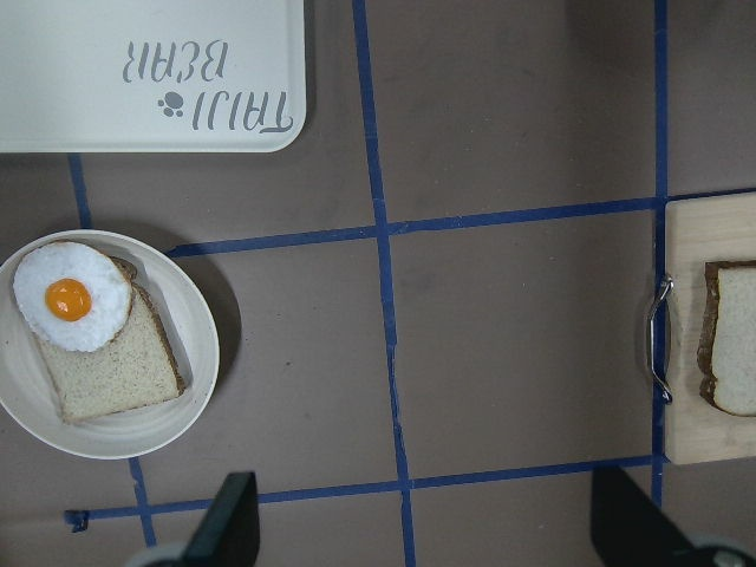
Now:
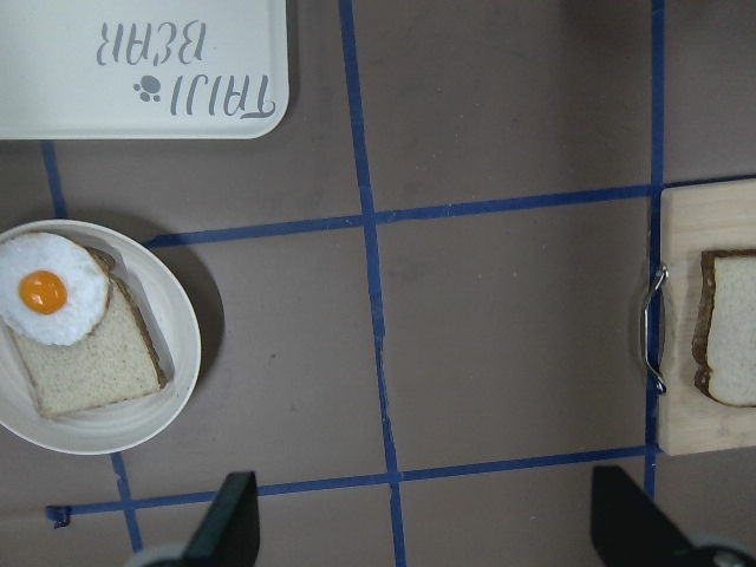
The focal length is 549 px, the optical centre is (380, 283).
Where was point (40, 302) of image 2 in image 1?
[66, 310]
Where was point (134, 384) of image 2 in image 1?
[153, 390]
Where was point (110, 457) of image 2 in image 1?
[128, 462]
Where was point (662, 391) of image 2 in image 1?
[668, 401]
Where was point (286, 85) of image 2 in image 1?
[303, 101]
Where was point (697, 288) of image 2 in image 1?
[701, 299]
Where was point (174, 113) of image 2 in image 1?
[196, 128]
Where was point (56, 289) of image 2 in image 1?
[81, 297]
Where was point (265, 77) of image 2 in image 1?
[283, 93]
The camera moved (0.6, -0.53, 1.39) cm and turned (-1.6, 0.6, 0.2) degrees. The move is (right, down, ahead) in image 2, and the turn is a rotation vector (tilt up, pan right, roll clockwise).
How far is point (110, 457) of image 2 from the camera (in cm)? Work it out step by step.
In image 1: (128, 462)
Lens distortion: small
Corrected for the turn = (128, 462) rotated by (1.6, -0.6, -0.2) degrees = (124, 447)
Disparity in x = 124 − 110 = 14 px
Pixels from centre = 124 − 380 = -256 px
Depth = (focal length × move right − pixels from centre × move ahead) / disparity = (549 × 0.6 − (-256) × 1.39) / 14 = (329.4 − (-355.84)) / 14 = 685.24 / 14 = 48.9 cm
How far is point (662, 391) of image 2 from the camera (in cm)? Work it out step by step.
In image 1: (668, 401)
Lens distortion: small
Corrected for the turn = (668, 401) rotated by (1.6, -0.6, -0.2) degrees = (660, 383)
Disparity in y = 383 − 391 = -8 px, too small to triangulate
Estimated depth ≈ 47.9 cm
